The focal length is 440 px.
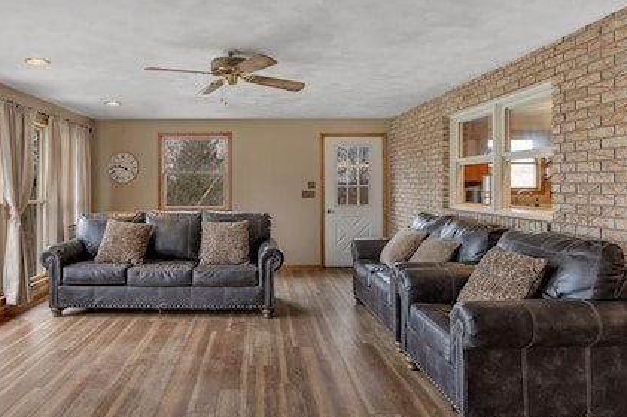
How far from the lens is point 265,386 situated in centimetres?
293

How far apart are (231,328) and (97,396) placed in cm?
155

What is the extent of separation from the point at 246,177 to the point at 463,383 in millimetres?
4816

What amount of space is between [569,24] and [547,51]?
0.45 meters

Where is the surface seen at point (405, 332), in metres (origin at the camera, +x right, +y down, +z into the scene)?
(0.65, 0.90, 3.41)

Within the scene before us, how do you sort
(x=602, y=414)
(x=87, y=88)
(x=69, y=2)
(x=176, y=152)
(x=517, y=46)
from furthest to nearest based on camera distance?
(x=176, y=152) → (x=87, y=88) → (x=517, y=46) → (x=602, y=414) → (x=69, y=2)

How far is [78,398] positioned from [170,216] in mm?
2657

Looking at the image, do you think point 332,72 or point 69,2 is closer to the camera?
point 69,2

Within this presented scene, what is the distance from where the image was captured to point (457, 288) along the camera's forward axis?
11.1ft

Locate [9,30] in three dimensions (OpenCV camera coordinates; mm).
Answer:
(-1977, -1159, 2589)

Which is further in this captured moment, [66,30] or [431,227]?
[431,227]

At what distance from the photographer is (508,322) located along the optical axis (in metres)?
2.49

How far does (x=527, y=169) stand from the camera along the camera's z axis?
4.24m

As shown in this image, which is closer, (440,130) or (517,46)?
(517,46)

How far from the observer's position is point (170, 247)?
4.89 metres

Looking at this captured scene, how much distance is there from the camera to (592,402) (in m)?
2.61

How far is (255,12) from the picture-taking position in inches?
98.5

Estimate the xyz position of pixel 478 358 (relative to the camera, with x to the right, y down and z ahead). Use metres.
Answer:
(0.84, 0.78, 2.51)

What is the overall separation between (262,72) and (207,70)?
1.82ft

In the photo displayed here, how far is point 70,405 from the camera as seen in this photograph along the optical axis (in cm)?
252

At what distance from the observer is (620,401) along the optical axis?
8.65ft

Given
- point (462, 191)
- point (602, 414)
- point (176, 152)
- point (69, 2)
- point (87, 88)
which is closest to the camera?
point (69, 2)

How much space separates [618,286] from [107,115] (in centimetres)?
597
